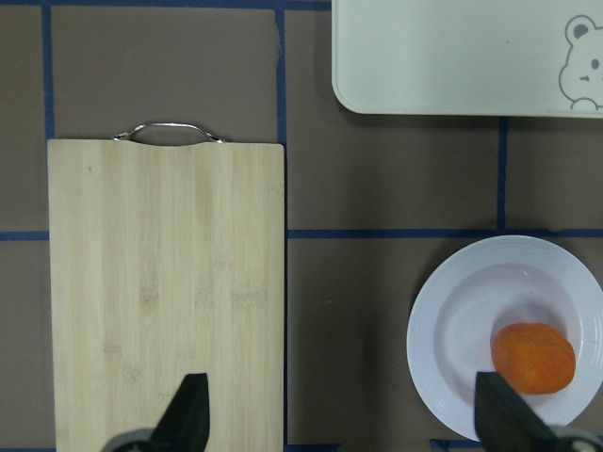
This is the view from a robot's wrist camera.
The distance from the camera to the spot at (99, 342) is eighteen inches.
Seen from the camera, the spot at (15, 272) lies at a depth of eighteen inches.
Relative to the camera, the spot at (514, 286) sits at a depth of eighteen inches.
